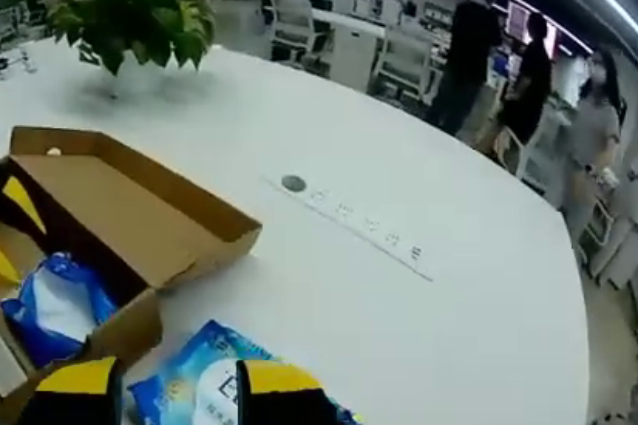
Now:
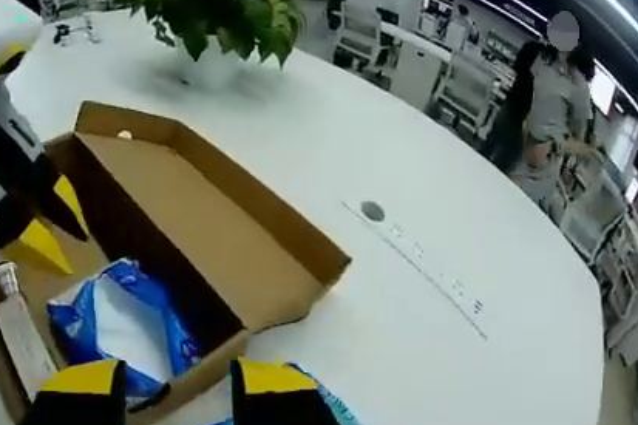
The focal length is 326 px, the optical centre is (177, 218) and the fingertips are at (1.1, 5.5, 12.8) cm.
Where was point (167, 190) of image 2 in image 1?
[90, 192]
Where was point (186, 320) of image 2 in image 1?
[111, 294]
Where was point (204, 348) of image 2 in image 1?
[119, 309]
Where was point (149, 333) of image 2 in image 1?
[81, 309]
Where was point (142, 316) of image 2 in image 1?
[75, 296]
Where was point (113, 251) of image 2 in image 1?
[49, 248]
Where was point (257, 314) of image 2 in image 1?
[163, 276]
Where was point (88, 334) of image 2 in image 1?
[31, 317]
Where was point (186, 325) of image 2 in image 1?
[111, 298]
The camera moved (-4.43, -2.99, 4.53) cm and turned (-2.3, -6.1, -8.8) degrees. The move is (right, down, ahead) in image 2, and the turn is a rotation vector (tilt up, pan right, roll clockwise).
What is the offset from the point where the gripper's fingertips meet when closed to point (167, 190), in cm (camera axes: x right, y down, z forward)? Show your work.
In image 1: (90, 192)
Lens distortion: too large to triangulate
Depth by eye: about 32.6 cm
Right of the camera = (x - centre x) * depth / focal length = (167 - 177) * 32.6 / 326 = -1.0 cm
Down from the camera = (y - centre y) * depth / focal length = (190 - 218) * 32.6 / 326 = -2.8 cm
Offset = (right, down, depth) - fingertips = (-1.0, -2.8, 32.6) - (1.1, 5.5, 12.8) = (-2.1, -8.3, 19.8) cm
Would closing now pinch that exact spot? no
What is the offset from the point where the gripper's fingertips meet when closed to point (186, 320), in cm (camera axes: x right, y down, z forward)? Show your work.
In image 1: (111, 294)
Lens distortion: small
With the camera's turn undone = (111, 294) rotated by (2.3, 6.1, 8.8) degrees = (137, 271)
Disparity in x = 137 - 186 = -49 px
Pixels from centre = 137 - 177 = -40 px
Depth = (focal length * move right - pixels from centre * move ahead) / disparity = (326 * (-4.43) - (-40) * 4.53) / (-49) = (-1444.18 - (-181.2)) / (-49) = -1262.98 / (-49) = 25.8 cm
Right of the camera: about 0.7 cm
Down from the camera: about 8.3 cm
Offset = (right, down, depth) - fingertips = (0.7, 8.3, 25.8) - (1.1, 5.5, 12.8) = (-0.4, 2.8, 13.0) cm
Would closing now pinch that exact spot? no
